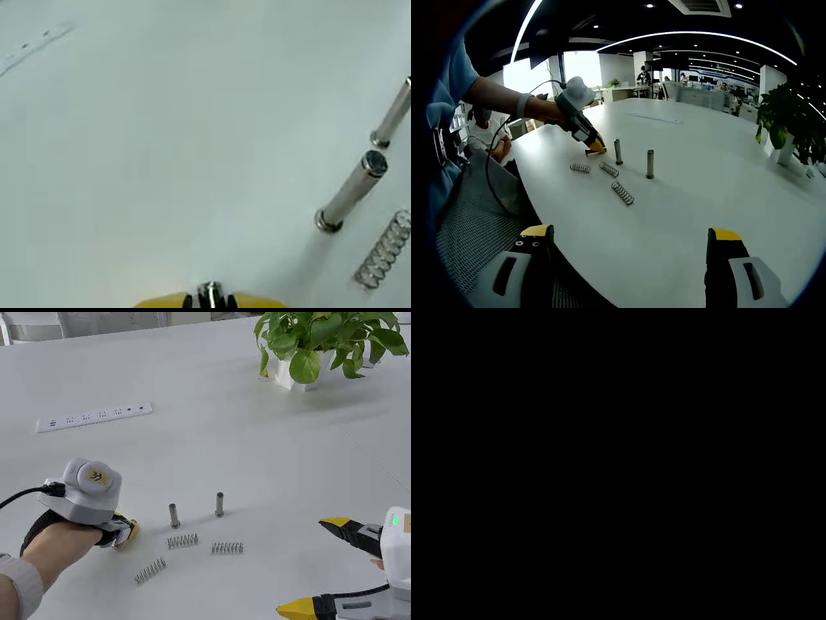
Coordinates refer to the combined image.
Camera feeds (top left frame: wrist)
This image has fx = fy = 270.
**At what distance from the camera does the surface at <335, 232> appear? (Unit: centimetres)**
13.4cm.

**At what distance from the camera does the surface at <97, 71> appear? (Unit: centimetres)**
23.2cm.

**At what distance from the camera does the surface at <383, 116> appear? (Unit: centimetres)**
18.8cm.

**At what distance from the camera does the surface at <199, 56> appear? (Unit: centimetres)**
23.7cm.

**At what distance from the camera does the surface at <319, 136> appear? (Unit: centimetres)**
17.6cm.

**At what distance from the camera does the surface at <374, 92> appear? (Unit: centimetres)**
20.7cm.

